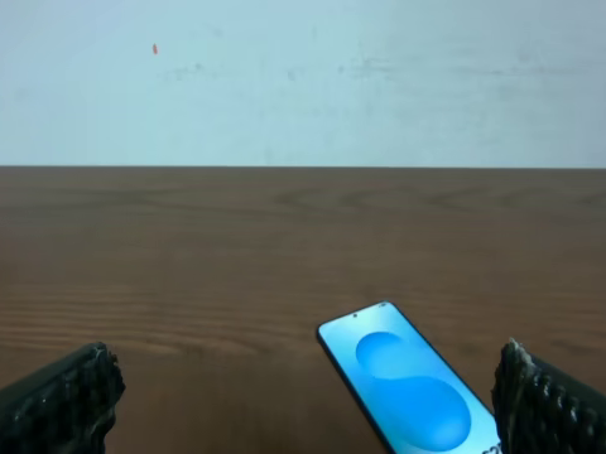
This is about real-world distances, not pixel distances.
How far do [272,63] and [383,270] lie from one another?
0.310 meters

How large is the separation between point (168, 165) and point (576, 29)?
580mm

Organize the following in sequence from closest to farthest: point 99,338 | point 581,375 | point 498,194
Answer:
point 581,375, point 99,338, point 498,194

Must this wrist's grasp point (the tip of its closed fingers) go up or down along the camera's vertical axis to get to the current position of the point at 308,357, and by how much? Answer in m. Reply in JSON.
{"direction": "down", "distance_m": 0.068}

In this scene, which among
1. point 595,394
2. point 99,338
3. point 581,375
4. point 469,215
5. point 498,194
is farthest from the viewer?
point 498,194

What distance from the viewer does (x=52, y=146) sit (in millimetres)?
605

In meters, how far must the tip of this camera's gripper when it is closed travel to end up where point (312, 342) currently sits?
0.245

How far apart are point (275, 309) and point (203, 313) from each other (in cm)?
6.3

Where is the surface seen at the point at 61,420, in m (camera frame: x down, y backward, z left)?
(0.038, -0.080, 0.047)

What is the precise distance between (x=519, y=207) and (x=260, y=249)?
32.9 cm

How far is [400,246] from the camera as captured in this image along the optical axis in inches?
17.46

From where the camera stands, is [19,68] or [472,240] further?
[19,68]

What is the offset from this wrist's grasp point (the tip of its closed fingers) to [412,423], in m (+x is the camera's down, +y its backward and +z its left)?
(0.094, -0.169, -0.070)

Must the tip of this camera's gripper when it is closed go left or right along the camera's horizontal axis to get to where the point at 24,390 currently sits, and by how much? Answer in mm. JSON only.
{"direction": "left", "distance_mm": 50}

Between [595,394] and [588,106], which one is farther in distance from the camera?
[588,106]

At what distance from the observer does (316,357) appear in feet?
1.050

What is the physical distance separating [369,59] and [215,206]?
27.4 centimetres

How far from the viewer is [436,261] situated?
0.419 m

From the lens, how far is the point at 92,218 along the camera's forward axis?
0.497 metres

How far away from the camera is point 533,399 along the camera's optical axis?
0.273 ft

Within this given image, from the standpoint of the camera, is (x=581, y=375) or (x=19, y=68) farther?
(x=19, y=68)

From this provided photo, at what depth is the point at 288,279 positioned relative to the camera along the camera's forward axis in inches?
15.69

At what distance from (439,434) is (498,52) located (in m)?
0.475

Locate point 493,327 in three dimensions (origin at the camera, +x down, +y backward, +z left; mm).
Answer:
(85, -343, -161)

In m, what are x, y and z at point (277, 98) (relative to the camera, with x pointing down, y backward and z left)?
(-0.174, -0.559, 0.035)

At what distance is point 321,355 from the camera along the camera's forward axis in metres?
0.321

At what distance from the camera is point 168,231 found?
472 mm
